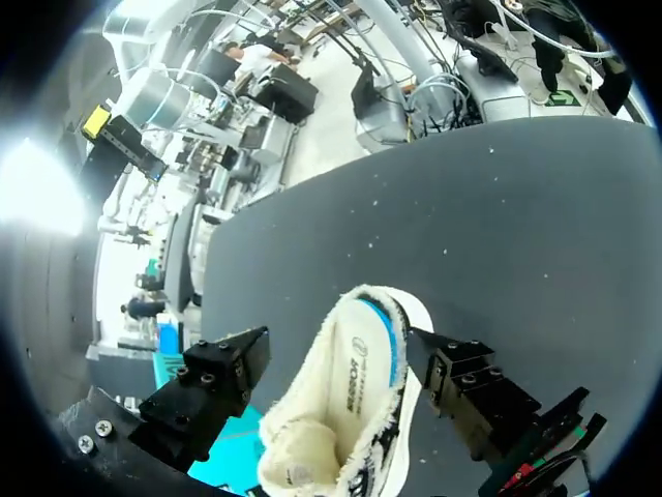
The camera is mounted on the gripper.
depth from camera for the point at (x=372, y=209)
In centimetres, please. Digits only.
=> 21.3
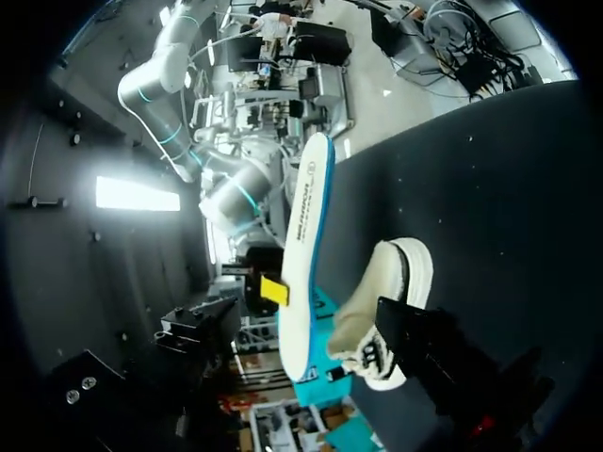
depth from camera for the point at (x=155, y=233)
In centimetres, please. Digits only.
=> 291.5
